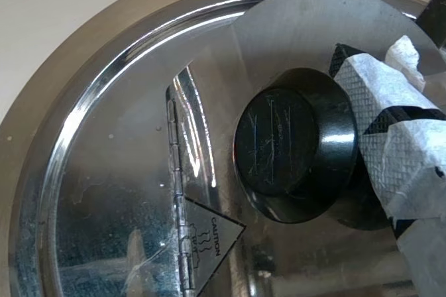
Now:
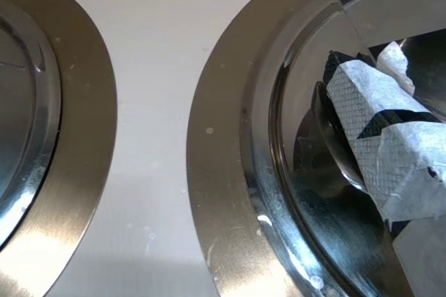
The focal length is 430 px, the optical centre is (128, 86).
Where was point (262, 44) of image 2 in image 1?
[49, 107]
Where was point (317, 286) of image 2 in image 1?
out of view
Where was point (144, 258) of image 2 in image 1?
out of view
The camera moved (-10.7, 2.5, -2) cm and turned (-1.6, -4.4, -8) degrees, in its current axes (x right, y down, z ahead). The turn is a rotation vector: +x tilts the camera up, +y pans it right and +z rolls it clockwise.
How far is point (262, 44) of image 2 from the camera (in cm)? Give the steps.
Same point in image 1: (49, 107)
Lens distortion: small
Corrected for the turn = (49, 107) rotated by (1.6, 4.4, 8) degrees = (81, 86)
Parallax in x = 81 − 262 = -181 px
Pixels from centre = 81 − 128 = -47 px
Depth = (focal length × move right − pixels from centre × move ahead) ÷ parallax = (430 × (-10.7) − (-47) × (-2)) ÷ (-181) = (-4601 − 94) ÷ (-181) = -4695 ÷ (-181) = 25.9 cm
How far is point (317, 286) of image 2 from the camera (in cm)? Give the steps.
Same point in image 1: out of view, so can't triangulate
Depth by eye ≈ 18.2 cm
